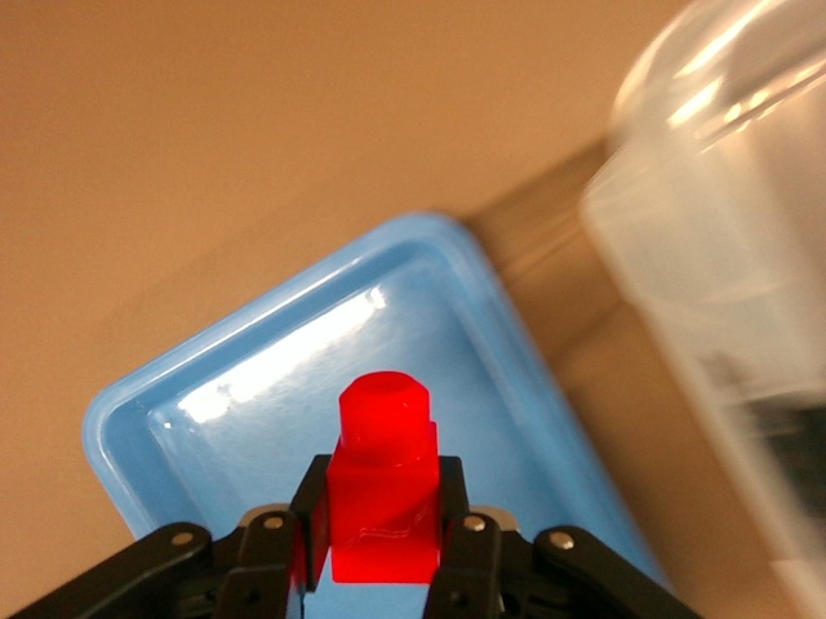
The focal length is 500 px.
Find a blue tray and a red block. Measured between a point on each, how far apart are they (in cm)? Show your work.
Blue tray: pixel (232, 388), depth ~ 32.3 cm
Red block: pixel (383, 497), depth ~ 13.5 cm
Difference across the image ~ 11.0 cm
Depth difference = 32.3 - 13.5 = 18.8 cm
Distance = sqrt(difference across the image**2 + depth difference**2) = sqrt(11.0**2 + 18.8**2) = 21.8 cm
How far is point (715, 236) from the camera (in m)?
0.294
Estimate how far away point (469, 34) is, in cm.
29.4
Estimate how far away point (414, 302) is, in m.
0.311
